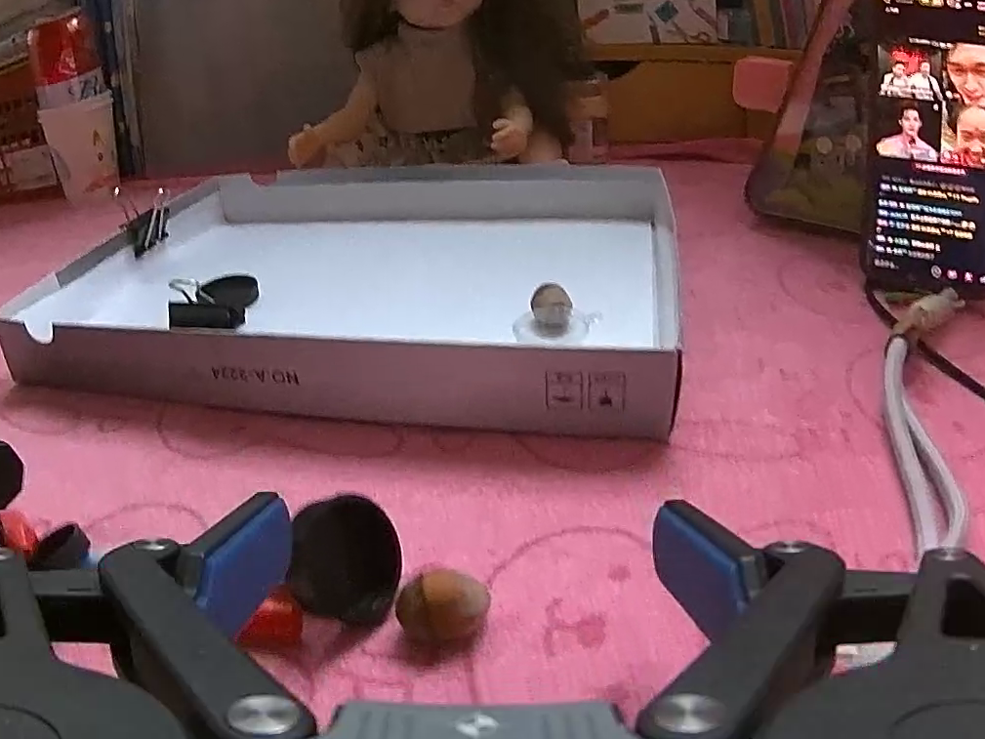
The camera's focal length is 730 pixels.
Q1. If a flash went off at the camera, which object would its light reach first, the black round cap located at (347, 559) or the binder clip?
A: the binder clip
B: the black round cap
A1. B

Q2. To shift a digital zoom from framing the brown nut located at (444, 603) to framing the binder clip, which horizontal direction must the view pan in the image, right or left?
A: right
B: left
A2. B

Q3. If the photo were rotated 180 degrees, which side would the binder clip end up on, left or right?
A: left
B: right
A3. B

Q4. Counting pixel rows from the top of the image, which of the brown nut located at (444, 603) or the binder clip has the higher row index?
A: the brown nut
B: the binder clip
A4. A

